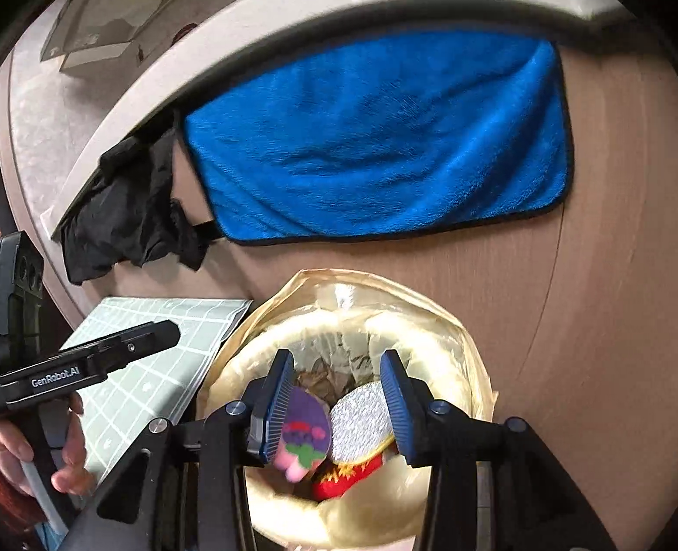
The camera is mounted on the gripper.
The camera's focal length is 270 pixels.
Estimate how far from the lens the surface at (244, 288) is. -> It's 34.3 cm away.
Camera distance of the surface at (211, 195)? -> It's 25.9 cm away.
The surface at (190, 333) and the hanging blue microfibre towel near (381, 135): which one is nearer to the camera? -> The hanging blue microfibre towel near (381, 135) is nearer.
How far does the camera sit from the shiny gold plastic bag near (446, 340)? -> It's about 21.3 cm away.
